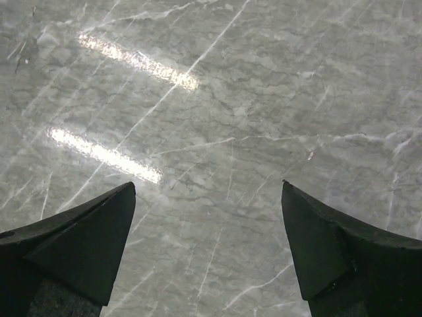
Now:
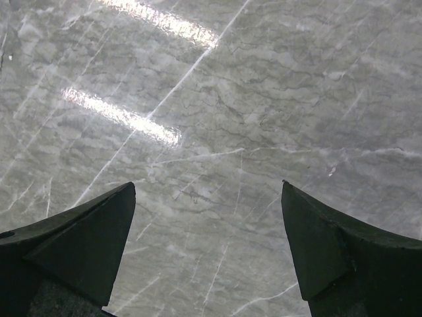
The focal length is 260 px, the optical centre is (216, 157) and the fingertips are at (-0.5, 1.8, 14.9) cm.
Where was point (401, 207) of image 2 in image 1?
[370, 185]
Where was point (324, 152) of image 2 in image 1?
[303, 139]
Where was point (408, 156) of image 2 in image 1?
[371, 140]
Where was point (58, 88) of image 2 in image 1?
[68, 88]
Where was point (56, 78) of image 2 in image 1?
[67, 79]
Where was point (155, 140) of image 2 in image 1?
[155, 132]
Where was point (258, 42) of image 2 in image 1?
[244, 49]
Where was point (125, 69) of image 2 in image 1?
[131, 71]
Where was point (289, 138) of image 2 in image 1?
[273, 127]
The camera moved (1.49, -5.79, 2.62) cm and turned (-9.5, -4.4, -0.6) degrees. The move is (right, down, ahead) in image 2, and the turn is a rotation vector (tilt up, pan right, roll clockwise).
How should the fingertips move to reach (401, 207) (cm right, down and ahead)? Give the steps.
Match in image 1: (370, 185)
Lens distortion: small
With the camera's turn undone = (370, 185) rotated by (9.5, 4.4, 0.6) degrees = (397, 144)
Parallax in y = 144 − 207 = -63 px
Pixels from centre = 144 − 157 = -13 px
Depth = (focal length × move down − pixels from centre × move ahead) / parallax = (260 × (-5.79) − (-13) × 2.62) / (-63) = (-1505.4 − (-34.06)) / (-63) = -1471.34 / (-63) = 23.4 cm
Right of the camera ≈ 16.9 cm
Down from the camera ≈ 4.6 cm
From the fingertips = (right, down, depth) − fingertips = (16.9, 4.6, 23.4) − (-0.5, 1.8, 14.9) = (17.4, 2.8, 8.5) cm
If I closed now, would that point be between the fingertips? no
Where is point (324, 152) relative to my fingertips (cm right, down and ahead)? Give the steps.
Match in image 1: (303, 139)
Lens distortion: small
With the camera's turn undone = (303, 139) rotated by (9.5, 4.4, 0.6) degrees = (329, 95)
Parallax in y = 95 − 152 = -57 px
Pixels from centre = 95 − 157 = -62 px
Depth = (focal length × move down − pixels from centre × move ahead) / parallax = (260 × (-5.79) − (-62) × 2.62) / (-57) = (-1505.4 − (-162.44)) / (-57) = -1342.96 / (-57) = 23.6 cm
Right of the camera = (x − centre x) × depth / focal length = (324 − 216) × 23.6 / 260 = 9.8 cm
Down from the camera = (y − centre y) × depth / focal length = (152 − 157) × 23.6 / 260 = -0.5 cm
From the fingertips = (right, down, depth) − fingertips = (9.8, -0.5, 23.6) − (-0.5, 1.8, 14.9) = (10.3, -2.3, 8.7) cm
If I closed now, would that point be between the fingertips? no
